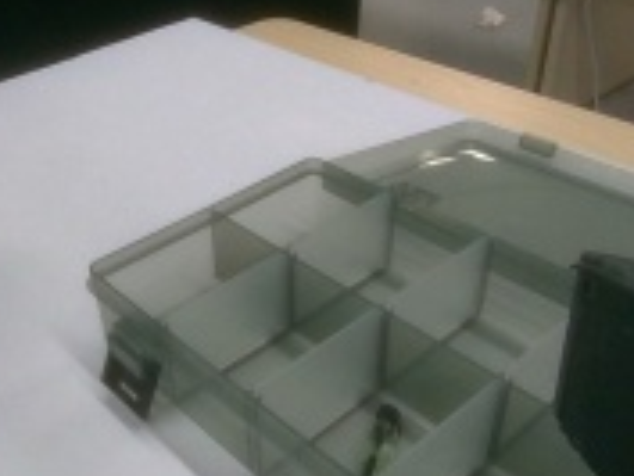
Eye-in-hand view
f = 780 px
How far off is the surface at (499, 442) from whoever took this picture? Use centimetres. Approx. 26.6 cm.
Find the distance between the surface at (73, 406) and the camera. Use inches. Approx. 11.4 in.
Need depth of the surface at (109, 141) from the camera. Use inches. Approx. 18.7 in.
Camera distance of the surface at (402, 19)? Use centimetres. Approx. 250.3 cm.
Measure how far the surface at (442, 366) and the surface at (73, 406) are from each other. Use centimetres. Approx. 13.8 cm.
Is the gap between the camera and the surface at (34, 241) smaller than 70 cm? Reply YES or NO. YES.
